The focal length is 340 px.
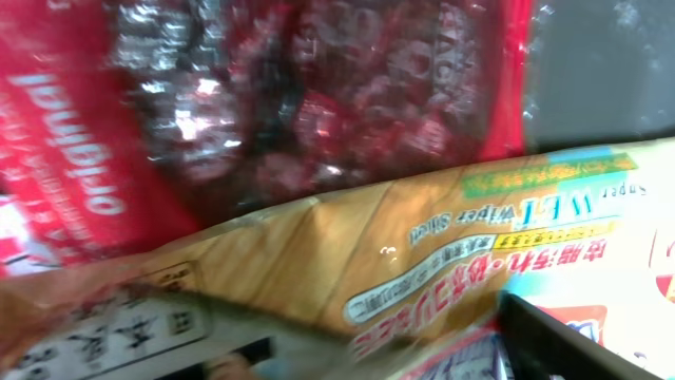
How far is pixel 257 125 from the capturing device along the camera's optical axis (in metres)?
0.075

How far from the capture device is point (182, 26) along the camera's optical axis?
0.065 m

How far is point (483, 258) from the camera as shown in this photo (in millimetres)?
84

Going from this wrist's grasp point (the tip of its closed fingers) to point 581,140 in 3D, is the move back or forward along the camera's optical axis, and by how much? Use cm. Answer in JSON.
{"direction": "forward", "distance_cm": 1.9}

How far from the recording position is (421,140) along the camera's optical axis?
0.085 metres

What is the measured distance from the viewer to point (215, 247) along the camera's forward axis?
2.73 inches

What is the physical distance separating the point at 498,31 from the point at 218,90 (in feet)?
0.228

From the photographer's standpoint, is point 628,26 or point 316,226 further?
point 628,26

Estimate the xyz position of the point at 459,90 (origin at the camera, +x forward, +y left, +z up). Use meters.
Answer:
(0.084, -0.030, 0.025)

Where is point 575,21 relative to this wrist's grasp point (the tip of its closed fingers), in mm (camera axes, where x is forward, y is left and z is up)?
(3, -70, 83)

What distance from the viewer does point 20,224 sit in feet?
0.237

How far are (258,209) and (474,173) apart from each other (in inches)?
2.06

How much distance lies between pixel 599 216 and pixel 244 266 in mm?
91

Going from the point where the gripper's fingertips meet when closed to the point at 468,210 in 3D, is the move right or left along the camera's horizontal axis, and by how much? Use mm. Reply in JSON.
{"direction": "right", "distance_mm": 32}

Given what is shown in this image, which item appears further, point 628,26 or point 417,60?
point 628,26

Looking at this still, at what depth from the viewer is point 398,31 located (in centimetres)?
7.5

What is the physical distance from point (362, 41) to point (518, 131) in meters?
0.055

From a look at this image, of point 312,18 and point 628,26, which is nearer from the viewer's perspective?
point 312,18

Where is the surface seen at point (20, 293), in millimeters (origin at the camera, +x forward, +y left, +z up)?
(68, 64, -21)

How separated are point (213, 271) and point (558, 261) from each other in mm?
86

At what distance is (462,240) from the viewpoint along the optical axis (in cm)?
8.1

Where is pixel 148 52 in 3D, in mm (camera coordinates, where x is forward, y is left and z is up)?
(65, 36, 26)

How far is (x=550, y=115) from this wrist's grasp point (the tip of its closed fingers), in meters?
0.090

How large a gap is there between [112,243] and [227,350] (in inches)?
1.37

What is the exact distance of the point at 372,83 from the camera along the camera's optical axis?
0.253ft
